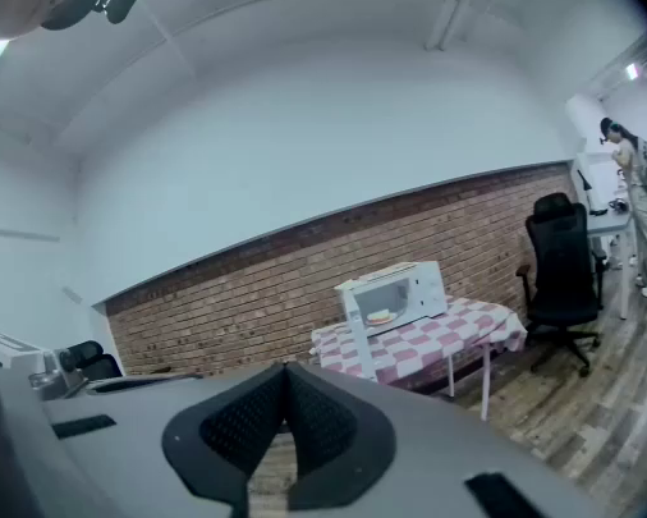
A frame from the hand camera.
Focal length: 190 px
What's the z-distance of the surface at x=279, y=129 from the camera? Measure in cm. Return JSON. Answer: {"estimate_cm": 112.2}
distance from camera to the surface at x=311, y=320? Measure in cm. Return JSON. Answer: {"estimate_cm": 120.4}
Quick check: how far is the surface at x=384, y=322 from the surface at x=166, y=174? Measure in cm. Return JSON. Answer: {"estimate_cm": 164.9}
